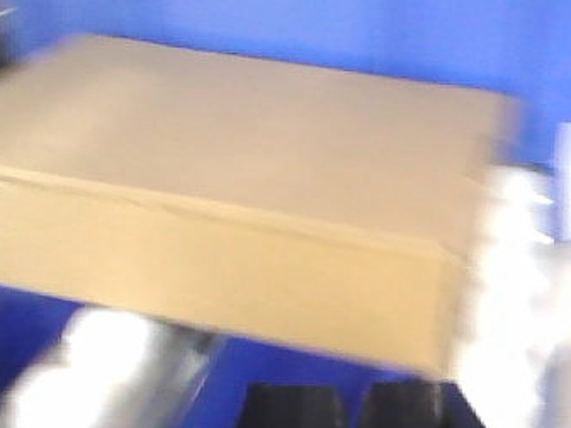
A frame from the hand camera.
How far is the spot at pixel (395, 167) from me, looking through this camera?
31.9 cm.
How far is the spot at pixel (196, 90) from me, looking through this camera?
38.3 cm.
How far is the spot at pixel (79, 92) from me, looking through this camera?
37.8 cm.
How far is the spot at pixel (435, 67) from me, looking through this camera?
40.5 cm.
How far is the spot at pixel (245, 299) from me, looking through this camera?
31.2 cm.
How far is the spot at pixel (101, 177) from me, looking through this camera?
31.1 cm.
